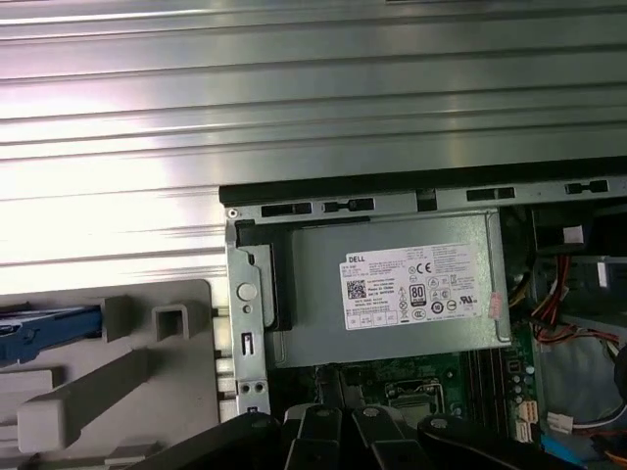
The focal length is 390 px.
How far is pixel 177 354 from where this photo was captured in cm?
36.1

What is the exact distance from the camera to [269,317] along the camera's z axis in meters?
0.201

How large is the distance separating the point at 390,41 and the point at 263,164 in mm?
178

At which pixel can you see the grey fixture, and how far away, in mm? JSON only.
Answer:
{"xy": [166, 382], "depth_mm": 359}

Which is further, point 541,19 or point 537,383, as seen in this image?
point 541,19

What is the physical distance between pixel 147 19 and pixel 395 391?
43.1 centimetres

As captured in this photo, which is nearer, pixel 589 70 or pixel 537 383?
pixel 537 383

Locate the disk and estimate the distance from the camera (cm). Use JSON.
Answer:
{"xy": [45, 327], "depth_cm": 25.6}

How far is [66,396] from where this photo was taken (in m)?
0.231

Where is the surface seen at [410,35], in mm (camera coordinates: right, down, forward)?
(98, -205, 386)

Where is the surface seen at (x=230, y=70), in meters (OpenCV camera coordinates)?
(-0.082, -0.167, 0.381)

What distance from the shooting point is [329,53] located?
0.383 metres

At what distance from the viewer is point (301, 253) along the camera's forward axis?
8.45 inches

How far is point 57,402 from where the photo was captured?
22.3cm

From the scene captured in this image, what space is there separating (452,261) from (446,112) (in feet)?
0.733

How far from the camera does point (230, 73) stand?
1.249 ft

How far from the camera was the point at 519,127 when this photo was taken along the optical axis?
38.4cm

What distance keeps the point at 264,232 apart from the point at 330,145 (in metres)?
0.199
